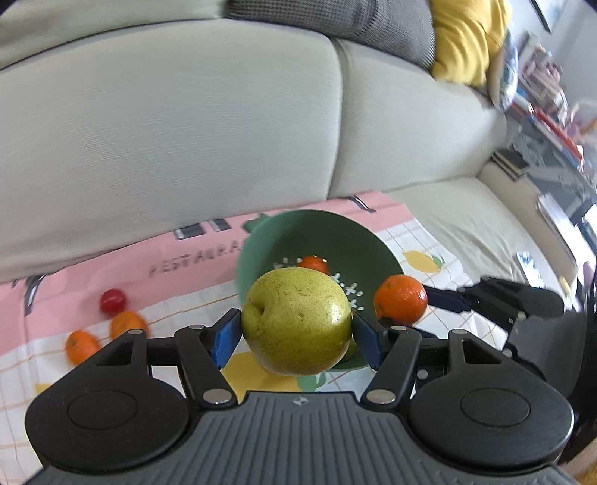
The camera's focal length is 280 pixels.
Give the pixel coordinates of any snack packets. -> snack packets not visible
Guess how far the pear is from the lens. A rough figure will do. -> 12 cm
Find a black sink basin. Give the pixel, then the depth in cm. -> not in view
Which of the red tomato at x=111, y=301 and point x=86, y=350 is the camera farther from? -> the red tomato at x=111, y=301
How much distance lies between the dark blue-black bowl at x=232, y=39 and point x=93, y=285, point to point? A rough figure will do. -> no dark blue-black bowl in this image
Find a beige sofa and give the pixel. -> x=167, y=131
